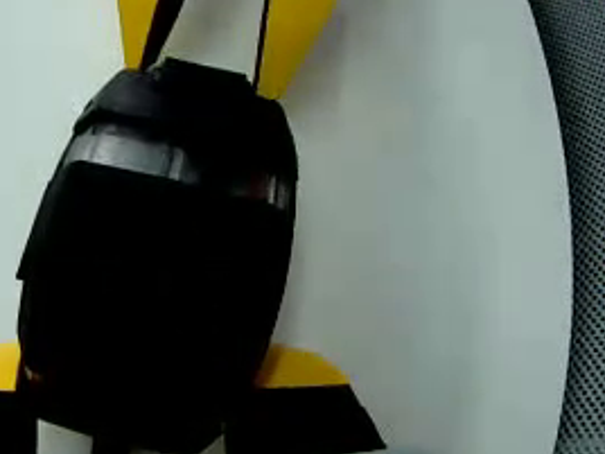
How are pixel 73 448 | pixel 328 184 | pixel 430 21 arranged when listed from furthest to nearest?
1. pixel 430 21
2. pixel 328 184
3. pixel 73 448

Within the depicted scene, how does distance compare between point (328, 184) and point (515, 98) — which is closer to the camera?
point (328, 184)

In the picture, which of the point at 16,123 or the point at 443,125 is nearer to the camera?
the point at 16,123

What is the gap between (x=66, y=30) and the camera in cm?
16.4

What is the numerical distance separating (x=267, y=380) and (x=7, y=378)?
55mm

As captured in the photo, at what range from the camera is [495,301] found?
18.7cm

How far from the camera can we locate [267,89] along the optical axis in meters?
0.155

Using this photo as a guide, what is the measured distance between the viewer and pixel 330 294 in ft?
0.547

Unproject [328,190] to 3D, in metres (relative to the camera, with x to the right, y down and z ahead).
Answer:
(0.010, -0.013, 0.177)

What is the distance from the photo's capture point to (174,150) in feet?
0.223

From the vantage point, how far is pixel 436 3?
22.9 cm

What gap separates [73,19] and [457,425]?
22.6 cm

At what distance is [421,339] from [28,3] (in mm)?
211

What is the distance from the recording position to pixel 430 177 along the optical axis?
0.193m

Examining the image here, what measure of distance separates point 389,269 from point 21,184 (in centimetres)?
13.6

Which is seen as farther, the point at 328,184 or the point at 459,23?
the point at 459,23

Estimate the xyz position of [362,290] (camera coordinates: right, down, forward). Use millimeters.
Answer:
(22, 23, 171)

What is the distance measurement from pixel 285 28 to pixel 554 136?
164 millimetres

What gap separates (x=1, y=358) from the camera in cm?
8.9

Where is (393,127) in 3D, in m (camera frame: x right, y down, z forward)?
(0.039, -0.039, 0.195)

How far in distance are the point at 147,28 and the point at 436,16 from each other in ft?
0.504

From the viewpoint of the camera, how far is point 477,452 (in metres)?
0.168

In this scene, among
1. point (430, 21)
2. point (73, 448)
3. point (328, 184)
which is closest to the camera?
point (73, 448)
